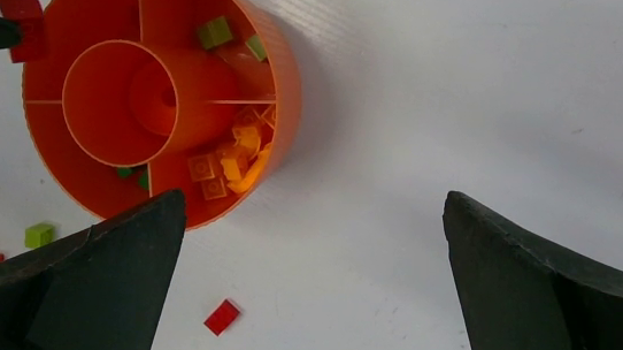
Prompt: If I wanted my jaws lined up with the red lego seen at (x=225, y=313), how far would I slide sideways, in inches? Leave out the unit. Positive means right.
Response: -3.0

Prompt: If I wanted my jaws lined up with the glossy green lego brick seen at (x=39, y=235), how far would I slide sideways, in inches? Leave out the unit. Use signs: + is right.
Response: -8.9

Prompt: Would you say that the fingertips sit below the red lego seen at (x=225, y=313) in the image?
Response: no

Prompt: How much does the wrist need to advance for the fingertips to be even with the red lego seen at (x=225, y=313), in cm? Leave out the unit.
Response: 4.2

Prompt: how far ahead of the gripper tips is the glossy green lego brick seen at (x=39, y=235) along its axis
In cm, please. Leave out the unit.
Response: 8.9

